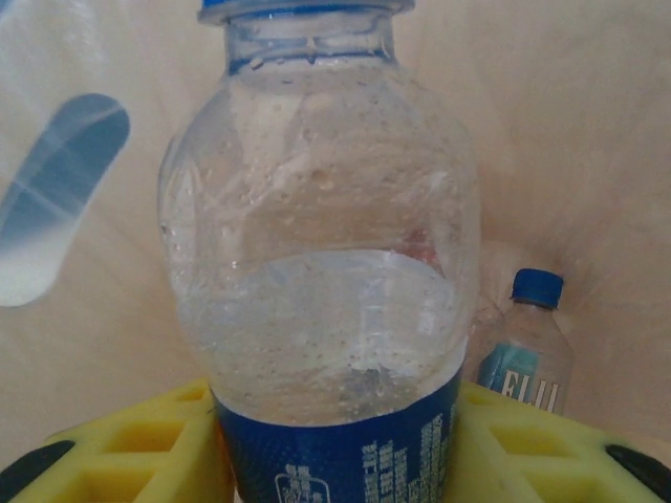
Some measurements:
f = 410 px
From the end effector fingertips to the label at [388, 458] it is 3.3 cm.
Measured from the fingertips, the bottle at [320, 203] is 4.8 cm away.
